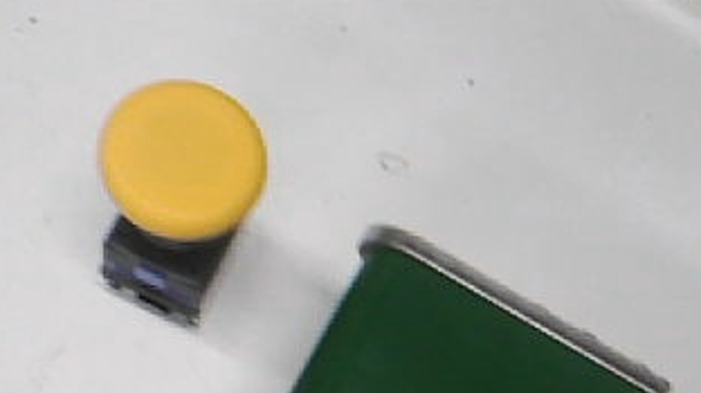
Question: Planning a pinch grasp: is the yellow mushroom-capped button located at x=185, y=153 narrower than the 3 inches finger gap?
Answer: Yes

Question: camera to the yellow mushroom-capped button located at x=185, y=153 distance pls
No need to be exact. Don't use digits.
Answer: Ten inches

